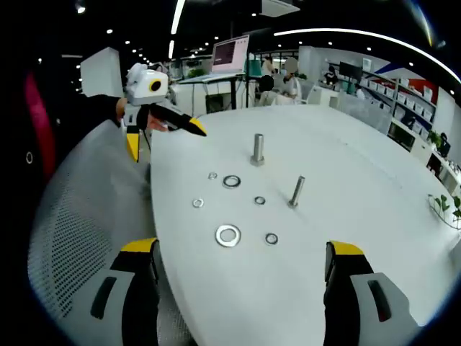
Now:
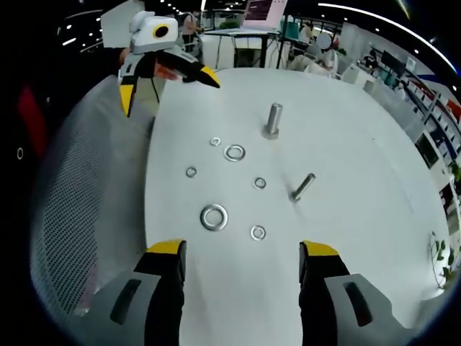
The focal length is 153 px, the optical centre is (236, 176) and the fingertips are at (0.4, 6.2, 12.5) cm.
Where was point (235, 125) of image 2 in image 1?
[226, 160]
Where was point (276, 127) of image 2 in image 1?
[261, 155]
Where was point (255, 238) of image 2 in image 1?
[269, 244]
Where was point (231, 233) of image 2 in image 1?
[246, 244]
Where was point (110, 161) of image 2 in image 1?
[115, 202]
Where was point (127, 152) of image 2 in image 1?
[130, 195]
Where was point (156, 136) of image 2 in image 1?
[156, 179]
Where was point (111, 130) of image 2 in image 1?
[111, 175]
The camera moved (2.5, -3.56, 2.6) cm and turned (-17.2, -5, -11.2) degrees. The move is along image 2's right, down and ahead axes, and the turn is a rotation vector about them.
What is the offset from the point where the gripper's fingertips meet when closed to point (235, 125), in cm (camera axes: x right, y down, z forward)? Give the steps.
Match in image 1: (226, 160)
Lens distortion: too large to triangulate
Estimated depth ≈ 29.1 cm
Right of the camera ≈ 0.0 cm
Down from the camera ≈ -10.0 cm
From the fingertips = (right, down, depth) − fingertips = (0.0, -10.0, 29.1) − (0.4, 6.2, 12.5) = (-0.4, -16.2, 16.6) cm
Between the fingers? no
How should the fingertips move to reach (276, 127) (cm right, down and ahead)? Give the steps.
Match in image 1: (261, 155)
Lens distortion: too large to triangulate
Estimated depth ≈ 25.9 cm
Right of the camera ≈ 7.2 cm
Down from the camera ≈ -8.8 cm
From the fingertips = (right, down, depth) − fingertips = (7.2, -8.8, 25.9) − (0.4, 6.2, 12.5) = (6.8, -15.0, 13.4) cm
Between the fingers? no
